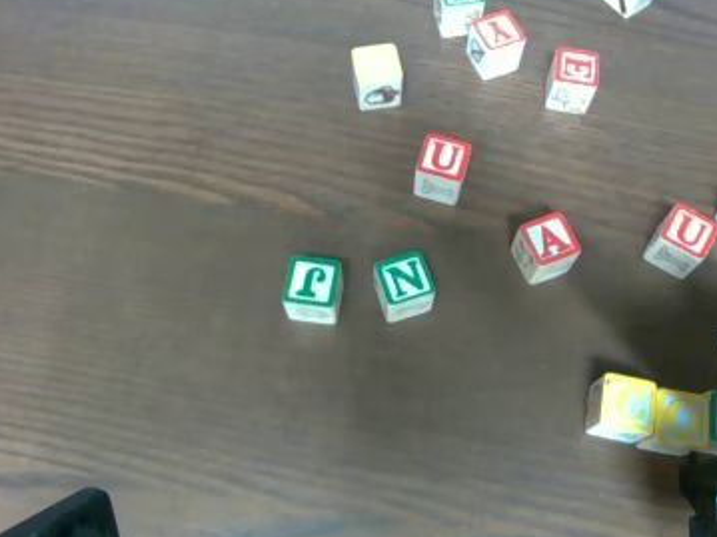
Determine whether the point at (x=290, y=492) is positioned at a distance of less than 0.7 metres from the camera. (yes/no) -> yes
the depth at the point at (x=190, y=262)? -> It's about 0.418 metres away.
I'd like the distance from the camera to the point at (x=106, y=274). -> About 0.417 metres.
